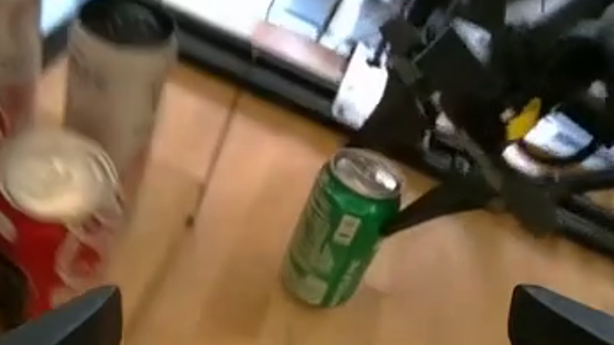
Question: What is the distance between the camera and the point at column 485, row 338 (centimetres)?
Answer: The camera is 52 cm from the point at column 485, row 338.

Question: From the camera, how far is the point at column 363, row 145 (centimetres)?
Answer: Estimated at 45 cm.

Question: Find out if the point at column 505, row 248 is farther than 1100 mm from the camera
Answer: no

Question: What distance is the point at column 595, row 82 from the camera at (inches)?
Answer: Maybe 15 in.

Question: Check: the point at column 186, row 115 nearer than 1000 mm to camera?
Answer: yes

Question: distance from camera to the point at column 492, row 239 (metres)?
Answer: Roughly 0.63 m.

